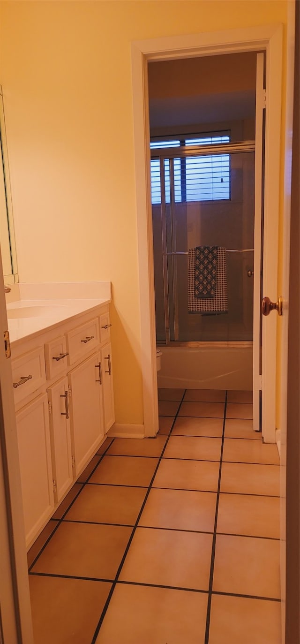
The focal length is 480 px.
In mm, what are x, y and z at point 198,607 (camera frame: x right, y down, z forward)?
(153, 909, 1529)

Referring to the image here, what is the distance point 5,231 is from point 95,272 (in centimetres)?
56

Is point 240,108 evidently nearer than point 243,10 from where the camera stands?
No

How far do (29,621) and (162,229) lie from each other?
3.37m

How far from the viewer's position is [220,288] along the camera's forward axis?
13.0 ft

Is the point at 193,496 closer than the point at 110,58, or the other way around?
the point at 193,496

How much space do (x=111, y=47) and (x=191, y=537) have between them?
2456 millimetres

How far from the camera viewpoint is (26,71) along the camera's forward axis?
2.66m

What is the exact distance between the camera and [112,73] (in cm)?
260

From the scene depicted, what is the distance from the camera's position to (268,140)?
2527 millimetres

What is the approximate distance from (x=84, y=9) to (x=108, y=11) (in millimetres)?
131

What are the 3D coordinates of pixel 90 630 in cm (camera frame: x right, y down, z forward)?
(-18, 94, 146)

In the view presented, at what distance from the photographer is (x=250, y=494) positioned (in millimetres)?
2205

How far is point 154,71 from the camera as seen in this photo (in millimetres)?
3527

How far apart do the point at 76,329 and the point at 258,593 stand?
1.30 meters

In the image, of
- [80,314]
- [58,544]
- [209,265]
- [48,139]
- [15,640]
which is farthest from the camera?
[209,265]

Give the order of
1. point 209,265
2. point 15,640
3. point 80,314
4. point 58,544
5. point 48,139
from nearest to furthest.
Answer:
point 15,640
point 58,544
point 80,314
point 48,139
point 209,265

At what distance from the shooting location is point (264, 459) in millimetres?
2543

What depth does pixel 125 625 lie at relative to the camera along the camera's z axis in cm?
147

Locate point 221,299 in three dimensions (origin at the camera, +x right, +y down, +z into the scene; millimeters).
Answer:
(593, -185, 3951)

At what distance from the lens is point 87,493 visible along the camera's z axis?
227cm

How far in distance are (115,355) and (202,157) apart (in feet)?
6.58

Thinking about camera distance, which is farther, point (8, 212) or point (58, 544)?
point (8, 212)
